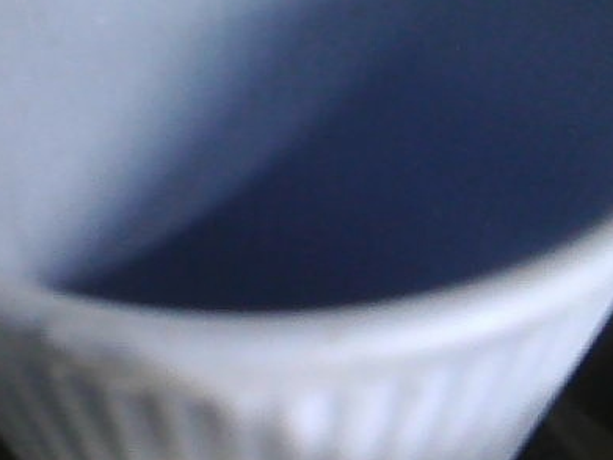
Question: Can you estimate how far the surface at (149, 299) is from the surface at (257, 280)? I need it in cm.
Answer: approx 2.1 cm

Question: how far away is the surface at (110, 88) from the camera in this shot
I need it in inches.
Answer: I'd say 4.6 in.

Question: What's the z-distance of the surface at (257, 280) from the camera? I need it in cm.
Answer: Estimated at 14.8 cm.

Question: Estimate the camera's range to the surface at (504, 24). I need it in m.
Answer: Maybe 0.106 m.

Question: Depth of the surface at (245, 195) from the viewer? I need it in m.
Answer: Depth: 0.140 m.

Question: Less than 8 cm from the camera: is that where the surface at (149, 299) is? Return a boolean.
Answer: false

